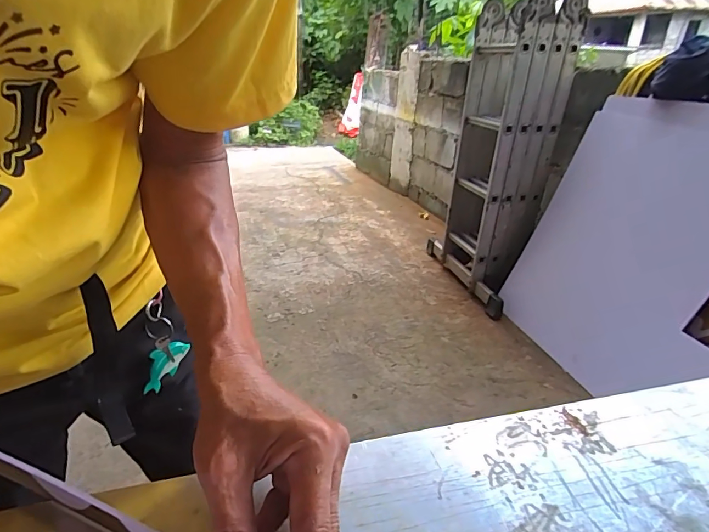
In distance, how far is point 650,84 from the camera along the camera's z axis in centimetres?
155.9

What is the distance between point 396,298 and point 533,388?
0.75 m

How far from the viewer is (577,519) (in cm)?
28.6

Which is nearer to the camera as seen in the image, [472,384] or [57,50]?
[57,50]

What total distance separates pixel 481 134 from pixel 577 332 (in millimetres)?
977

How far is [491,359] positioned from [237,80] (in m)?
1.61

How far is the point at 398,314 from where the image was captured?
2012 millimetres

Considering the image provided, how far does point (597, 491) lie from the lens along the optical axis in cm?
30.6

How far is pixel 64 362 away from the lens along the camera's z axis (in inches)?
15.32

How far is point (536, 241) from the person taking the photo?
2.01 metres

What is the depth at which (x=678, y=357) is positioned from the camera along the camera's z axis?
1374 millimetres

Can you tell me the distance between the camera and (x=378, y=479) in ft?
0.98

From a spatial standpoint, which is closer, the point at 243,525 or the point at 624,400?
the point at 243,525

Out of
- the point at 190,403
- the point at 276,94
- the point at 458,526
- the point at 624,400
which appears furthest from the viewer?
the point at 190,403

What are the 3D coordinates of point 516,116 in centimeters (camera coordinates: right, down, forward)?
(61.6, -57.0, 177.9)

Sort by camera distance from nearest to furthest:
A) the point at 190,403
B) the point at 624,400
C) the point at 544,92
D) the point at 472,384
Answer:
the point at 624,400 < the point at 190,403 < the point at 472,384 < the point at 544,92

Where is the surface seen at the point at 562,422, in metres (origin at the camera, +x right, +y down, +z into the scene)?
(0.169, 0.129, 0.364)

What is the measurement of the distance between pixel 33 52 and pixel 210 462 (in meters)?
0.22

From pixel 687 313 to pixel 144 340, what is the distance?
154.1 centimetres

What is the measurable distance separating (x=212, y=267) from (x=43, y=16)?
0.18m

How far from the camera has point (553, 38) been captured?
1.68 m

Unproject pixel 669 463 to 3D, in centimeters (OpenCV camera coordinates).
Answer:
(23.3, 14.8, 33.5)

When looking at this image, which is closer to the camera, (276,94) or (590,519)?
(590,519)
